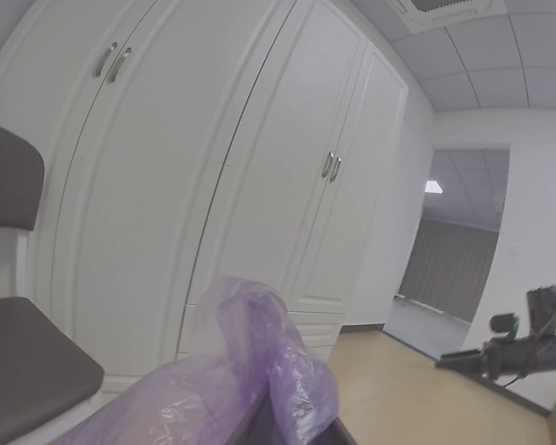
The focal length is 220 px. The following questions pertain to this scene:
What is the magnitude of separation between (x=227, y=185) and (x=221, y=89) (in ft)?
0.96

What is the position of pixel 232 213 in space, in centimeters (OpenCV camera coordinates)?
(-14.1, -3.0, 69.0)

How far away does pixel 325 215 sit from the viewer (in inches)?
35.08

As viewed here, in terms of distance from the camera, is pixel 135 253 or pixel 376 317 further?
pixel 376 317

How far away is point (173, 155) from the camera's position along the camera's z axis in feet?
1.91

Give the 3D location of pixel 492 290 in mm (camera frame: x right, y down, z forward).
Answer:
(2071, 554, 1511)

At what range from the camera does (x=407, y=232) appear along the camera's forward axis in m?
2.34

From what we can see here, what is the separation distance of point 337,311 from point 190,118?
3.278 ft

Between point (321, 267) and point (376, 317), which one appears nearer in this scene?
point (321, 267)

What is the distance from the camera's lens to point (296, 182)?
2.627ft

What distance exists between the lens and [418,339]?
93.71 inches

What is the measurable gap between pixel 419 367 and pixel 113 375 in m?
2.20

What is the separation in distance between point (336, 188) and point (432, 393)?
158.3 cm

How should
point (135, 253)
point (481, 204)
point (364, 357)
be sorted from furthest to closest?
point (481, 204)
point (364, 357)
point (135, 253)

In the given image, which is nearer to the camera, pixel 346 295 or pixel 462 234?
pixel 346 295

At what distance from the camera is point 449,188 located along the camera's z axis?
4.12m

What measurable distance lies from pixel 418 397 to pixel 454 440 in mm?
418

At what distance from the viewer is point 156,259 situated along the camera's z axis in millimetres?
582

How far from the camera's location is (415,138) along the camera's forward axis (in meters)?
2.22

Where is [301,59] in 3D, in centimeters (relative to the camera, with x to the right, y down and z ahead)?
(7.9, -60.8, 74.7)

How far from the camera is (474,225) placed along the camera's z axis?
457.1cm

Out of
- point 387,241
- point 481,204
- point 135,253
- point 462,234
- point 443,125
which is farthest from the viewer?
point 462,234

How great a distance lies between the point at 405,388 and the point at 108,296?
173.5 cm
